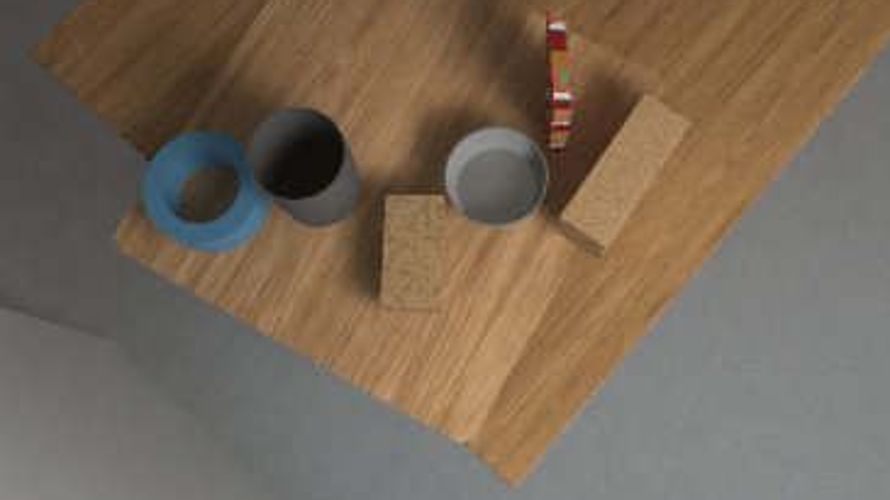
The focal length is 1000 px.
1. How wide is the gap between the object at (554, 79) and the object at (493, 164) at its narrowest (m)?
0.013 meters.
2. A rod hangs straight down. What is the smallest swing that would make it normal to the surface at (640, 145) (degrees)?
0 deg.
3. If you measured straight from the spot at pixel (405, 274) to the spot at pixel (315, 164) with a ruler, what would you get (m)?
0.166 meters.
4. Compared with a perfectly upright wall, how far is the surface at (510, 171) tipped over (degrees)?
90 deg.
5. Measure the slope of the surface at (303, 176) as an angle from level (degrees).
1 deg.
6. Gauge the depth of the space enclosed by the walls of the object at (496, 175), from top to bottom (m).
0.037 meters.
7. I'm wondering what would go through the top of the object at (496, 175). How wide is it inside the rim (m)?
0.099 meters.
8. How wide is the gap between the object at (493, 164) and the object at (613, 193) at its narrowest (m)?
0.025 meters.
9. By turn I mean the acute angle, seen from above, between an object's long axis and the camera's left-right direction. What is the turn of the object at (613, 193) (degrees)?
55 deg.
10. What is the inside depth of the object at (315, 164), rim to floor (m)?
0.115 meters.
